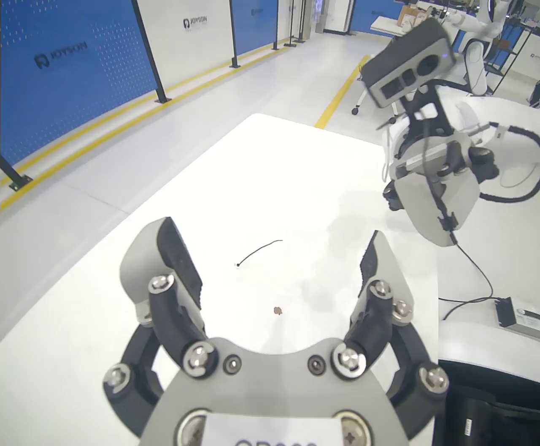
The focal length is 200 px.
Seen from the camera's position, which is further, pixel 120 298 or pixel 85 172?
pixel 85 172

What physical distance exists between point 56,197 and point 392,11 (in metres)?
5.820

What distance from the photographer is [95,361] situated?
253 millimetres

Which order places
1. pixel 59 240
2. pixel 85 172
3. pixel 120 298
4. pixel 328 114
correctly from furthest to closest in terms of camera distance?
pixel 328 114 → pixel 85 172 → pixel 59 240 → pixel 120 298

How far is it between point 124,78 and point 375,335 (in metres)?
2.490

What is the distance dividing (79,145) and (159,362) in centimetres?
204.7

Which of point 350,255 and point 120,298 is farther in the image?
point 350,255

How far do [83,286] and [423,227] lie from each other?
46.4cm

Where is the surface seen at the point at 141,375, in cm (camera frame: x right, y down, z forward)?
(-4.8, 5.5, 6.8)

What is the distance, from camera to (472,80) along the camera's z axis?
1.696 metres

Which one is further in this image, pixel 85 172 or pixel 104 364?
pixel 85 172

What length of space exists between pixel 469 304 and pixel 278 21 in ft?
14.244

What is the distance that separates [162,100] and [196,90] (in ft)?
1.433

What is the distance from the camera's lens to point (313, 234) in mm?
400

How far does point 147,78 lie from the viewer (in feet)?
6.082

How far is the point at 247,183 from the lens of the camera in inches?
18.89

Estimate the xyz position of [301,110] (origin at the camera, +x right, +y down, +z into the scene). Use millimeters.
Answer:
(287, -1170, 2079)

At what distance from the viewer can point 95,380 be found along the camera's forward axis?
0.786ft

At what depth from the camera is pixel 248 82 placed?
2.487 metres

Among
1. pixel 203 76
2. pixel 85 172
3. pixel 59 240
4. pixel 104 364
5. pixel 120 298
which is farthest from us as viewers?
pixel 203 76

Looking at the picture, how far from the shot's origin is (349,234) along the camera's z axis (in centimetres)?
40.5

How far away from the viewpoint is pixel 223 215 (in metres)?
0.418

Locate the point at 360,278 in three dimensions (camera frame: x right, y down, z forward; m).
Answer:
(0.150, 0.097, 0.348)
